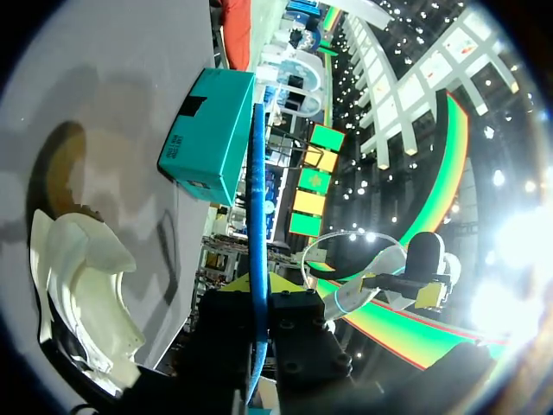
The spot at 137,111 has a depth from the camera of 20.0 cm.
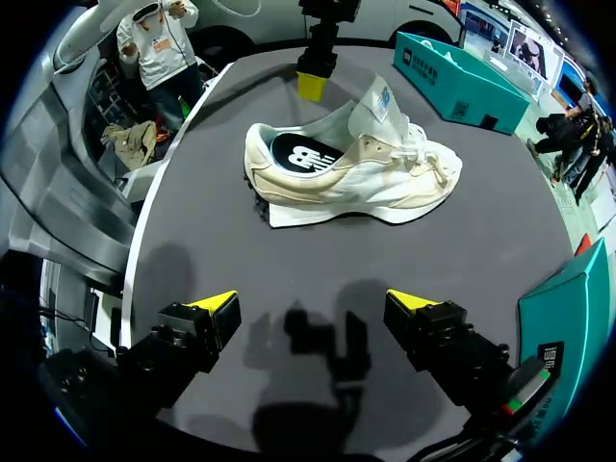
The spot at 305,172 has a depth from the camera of 20.5 cm.
